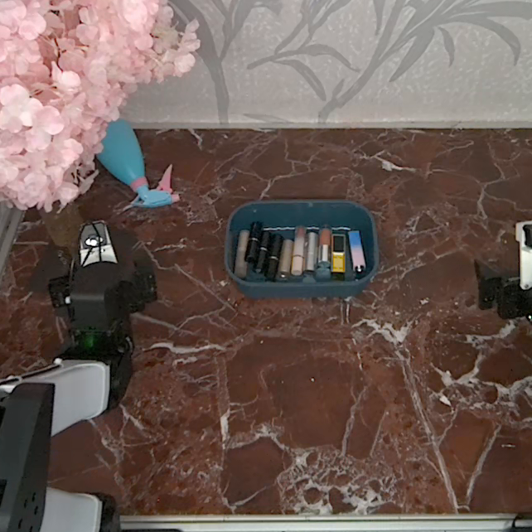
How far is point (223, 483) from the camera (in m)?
0.815
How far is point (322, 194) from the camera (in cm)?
113.6
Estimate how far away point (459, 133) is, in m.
1.232
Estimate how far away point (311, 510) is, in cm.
79.2
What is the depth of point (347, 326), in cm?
96.0
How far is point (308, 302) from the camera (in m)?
0.988
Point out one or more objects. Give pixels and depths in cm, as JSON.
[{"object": "beige nude lipstick tube", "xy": [240, 268], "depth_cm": 100.6}, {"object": "dark square tree base", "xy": [58, 275], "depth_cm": 85.4}, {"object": "pink cherry blossom tree crown", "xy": [11, 72], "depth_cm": 64.8}]
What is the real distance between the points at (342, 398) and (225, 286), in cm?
26.0
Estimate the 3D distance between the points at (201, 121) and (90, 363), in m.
0.701
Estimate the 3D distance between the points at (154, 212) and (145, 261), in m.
0.239
